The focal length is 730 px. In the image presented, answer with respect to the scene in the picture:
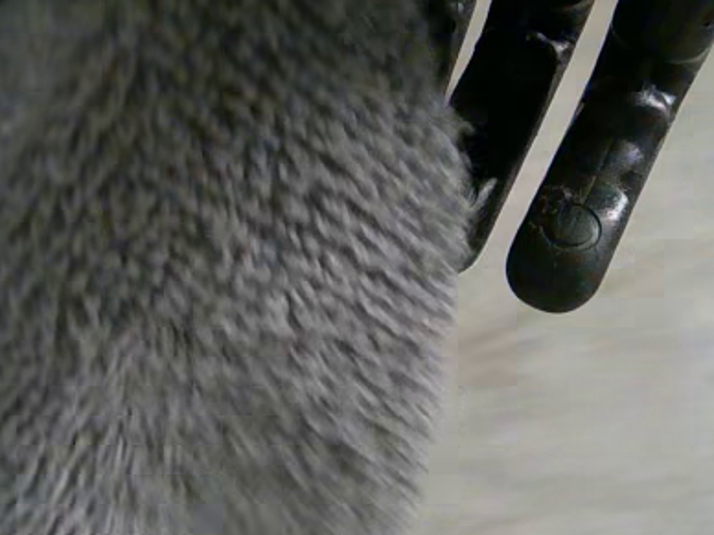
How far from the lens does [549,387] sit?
0.648 metres

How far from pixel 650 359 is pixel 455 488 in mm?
225

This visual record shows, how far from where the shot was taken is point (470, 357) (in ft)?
2.158

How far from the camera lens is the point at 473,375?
2.124ft

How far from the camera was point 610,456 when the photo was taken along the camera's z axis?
621 millimetres

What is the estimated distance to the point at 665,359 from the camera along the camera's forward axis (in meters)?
0.671

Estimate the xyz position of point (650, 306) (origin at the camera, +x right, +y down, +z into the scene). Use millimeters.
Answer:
(279, 37, 698)

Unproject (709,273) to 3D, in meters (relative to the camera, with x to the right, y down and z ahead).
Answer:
(0.346, 0.006, 0.720)

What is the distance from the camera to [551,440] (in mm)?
624

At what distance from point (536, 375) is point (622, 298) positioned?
125mm

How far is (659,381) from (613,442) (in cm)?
7.8

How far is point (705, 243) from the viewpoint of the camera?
737 millimetres

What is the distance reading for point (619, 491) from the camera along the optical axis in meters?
0.608

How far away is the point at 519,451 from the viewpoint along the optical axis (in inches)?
24.26

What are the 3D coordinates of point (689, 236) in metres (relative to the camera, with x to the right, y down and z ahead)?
(0.335, -0.031, 0.741)
